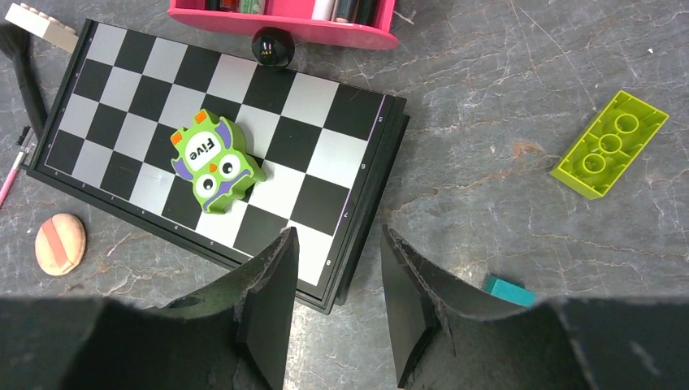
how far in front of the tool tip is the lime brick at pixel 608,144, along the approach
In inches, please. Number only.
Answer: 3.5
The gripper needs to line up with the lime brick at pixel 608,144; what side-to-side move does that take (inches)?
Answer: 6.9 to the right
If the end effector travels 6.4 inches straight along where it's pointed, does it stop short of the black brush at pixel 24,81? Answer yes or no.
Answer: Yes
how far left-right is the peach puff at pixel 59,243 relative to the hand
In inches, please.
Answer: 10.8 to the left
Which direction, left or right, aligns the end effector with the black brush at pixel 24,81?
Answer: left
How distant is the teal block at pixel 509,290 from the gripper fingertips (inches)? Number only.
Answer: 5.4
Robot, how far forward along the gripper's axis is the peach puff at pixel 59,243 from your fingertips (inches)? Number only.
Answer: 3.8
